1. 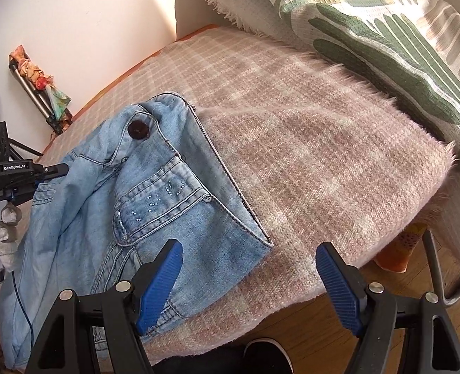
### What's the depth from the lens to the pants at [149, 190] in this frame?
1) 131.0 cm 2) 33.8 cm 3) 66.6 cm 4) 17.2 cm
4

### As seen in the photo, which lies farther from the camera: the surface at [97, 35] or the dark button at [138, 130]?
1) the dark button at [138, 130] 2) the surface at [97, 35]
2

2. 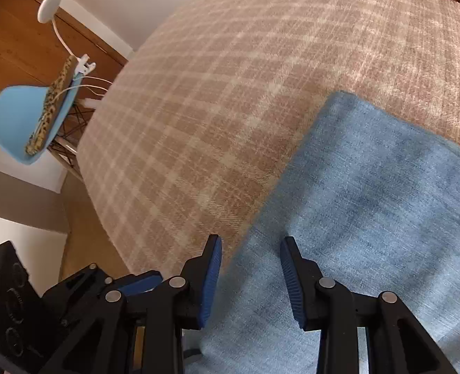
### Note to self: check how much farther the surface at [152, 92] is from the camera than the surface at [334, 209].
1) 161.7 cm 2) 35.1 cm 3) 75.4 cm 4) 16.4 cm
4

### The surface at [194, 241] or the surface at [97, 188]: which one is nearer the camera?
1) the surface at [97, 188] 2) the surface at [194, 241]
2

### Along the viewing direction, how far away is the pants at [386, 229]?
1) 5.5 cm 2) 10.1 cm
2

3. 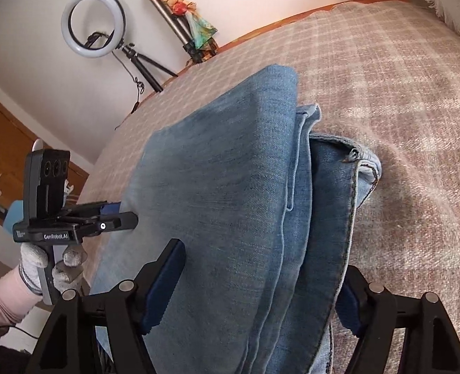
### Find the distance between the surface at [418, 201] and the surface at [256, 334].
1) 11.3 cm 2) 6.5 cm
1

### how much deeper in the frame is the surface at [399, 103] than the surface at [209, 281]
2.3 cm

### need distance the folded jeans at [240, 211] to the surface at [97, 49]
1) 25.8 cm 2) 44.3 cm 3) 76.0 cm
3

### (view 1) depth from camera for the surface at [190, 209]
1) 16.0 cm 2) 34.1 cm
1

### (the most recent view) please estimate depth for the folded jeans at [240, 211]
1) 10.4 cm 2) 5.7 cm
1

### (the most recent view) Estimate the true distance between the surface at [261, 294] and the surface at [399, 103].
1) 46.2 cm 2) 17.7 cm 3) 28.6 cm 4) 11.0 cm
2

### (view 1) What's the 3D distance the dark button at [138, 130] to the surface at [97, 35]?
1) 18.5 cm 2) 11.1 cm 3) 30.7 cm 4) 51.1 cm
4

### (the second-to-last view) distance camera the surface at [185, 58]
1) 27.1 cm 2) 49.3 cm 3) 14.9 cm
1

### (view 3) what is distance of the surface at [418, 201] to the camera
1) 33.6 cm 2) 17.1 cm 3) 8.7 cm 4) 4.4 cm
3

